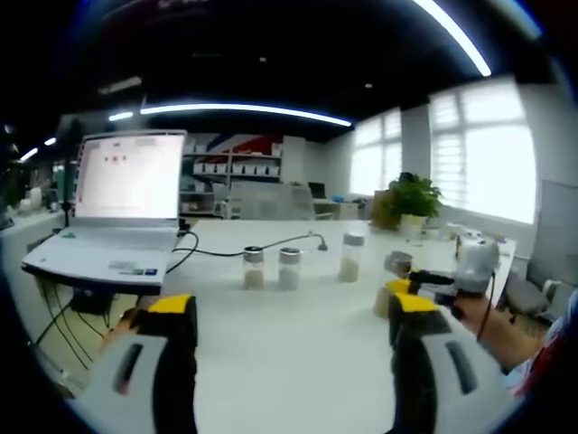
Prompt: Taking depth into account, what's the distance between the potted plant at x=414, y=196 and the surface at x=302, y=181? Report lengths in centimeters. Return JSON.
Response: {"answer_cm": 449}

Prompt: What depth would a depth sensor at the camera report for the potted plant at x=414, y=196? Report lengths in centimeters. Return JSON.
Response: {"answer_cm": 92}

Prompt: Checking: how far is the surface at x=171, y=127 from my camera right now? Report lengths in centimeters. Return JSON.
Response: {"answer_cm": 410}

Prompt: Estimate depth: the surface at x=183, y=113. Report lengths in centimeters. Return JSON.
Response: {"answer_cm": 392}

